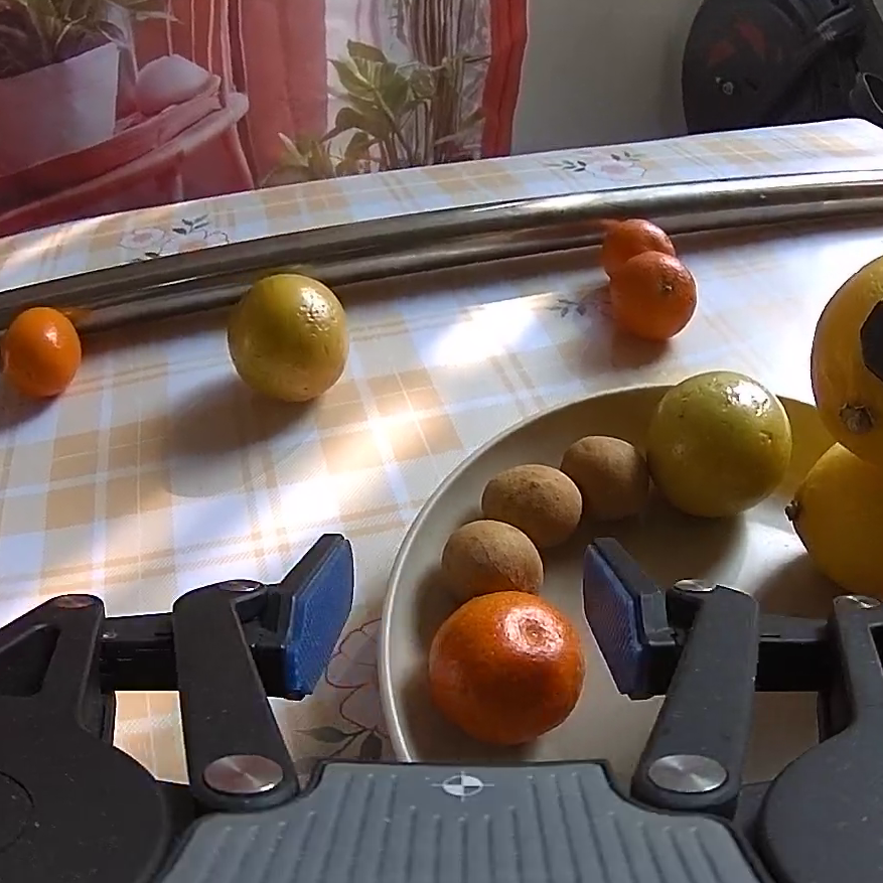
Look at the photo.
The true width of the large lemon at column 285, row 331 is 1.8 in.
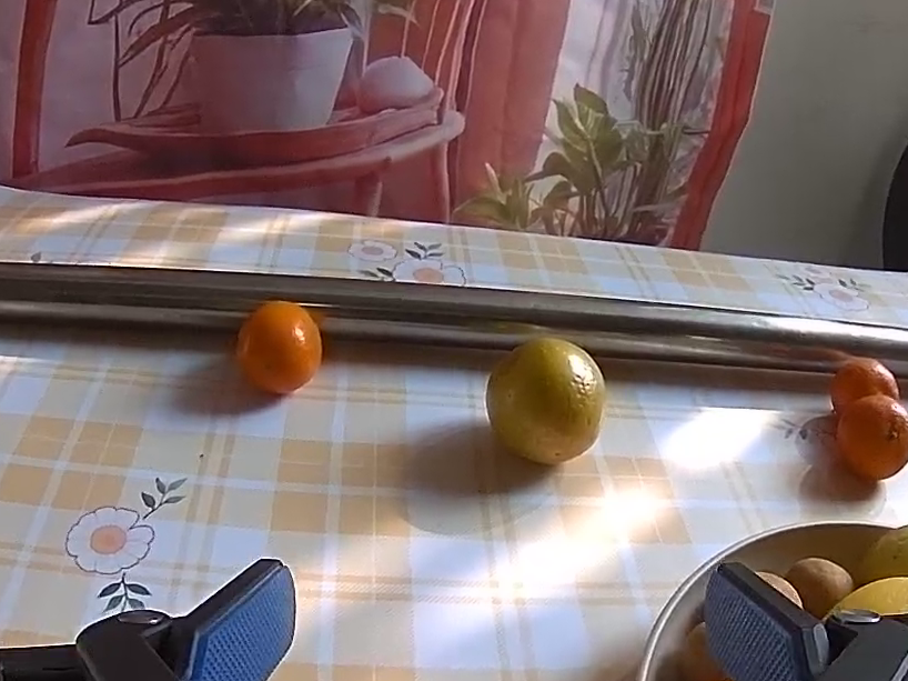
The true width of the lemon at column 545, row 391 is 1.8 in.
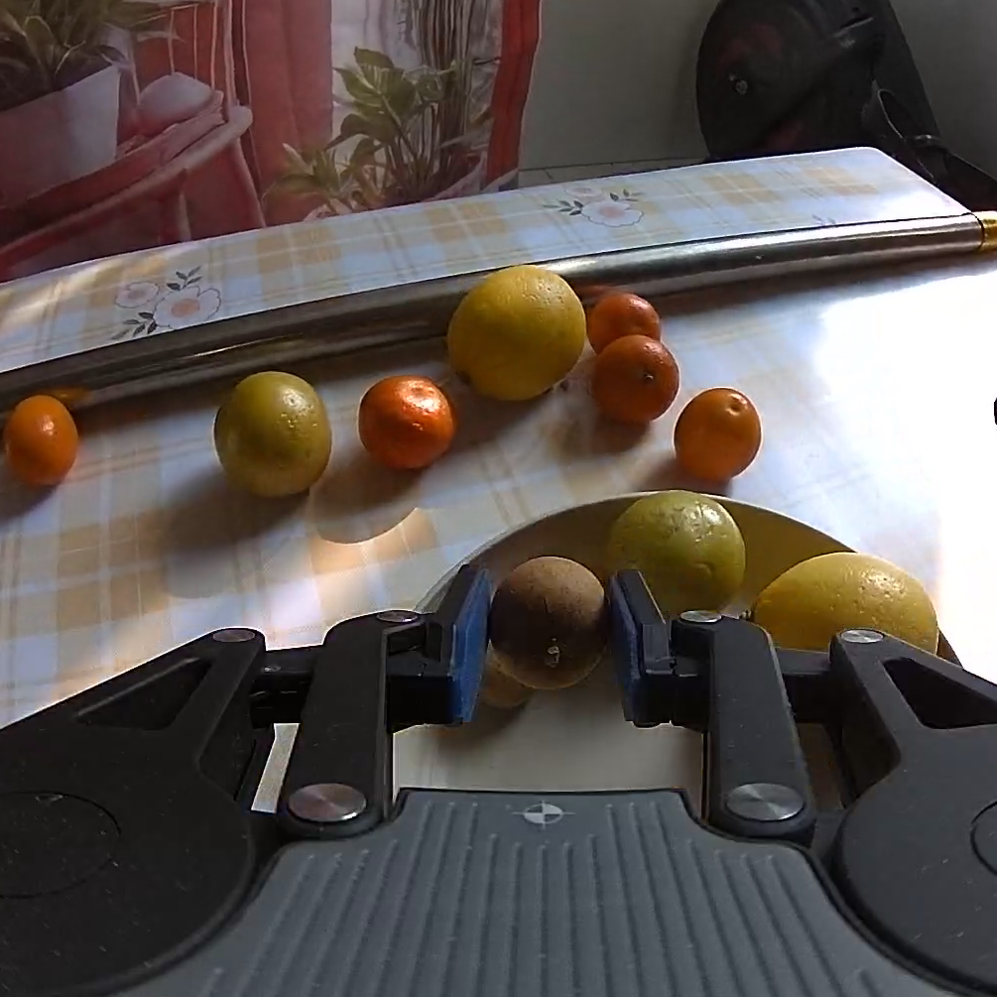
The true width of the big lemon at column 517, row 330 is 2.3 in.
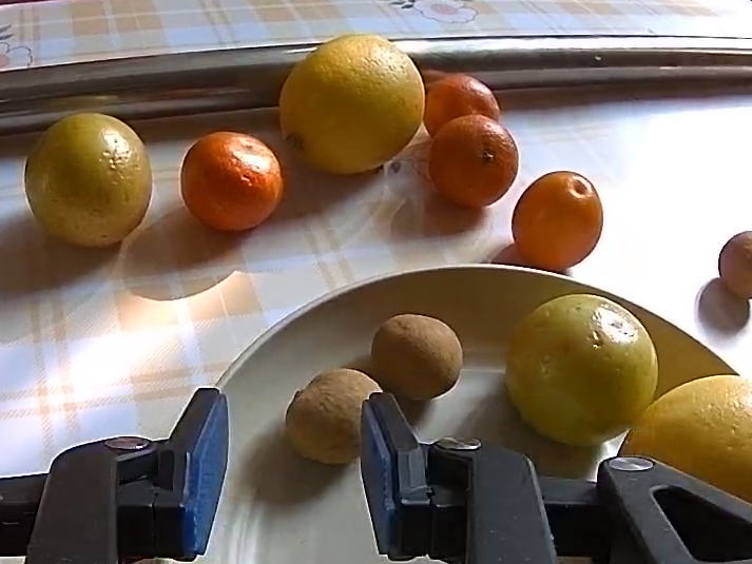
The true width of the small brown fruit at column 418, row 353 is 1.1 in.
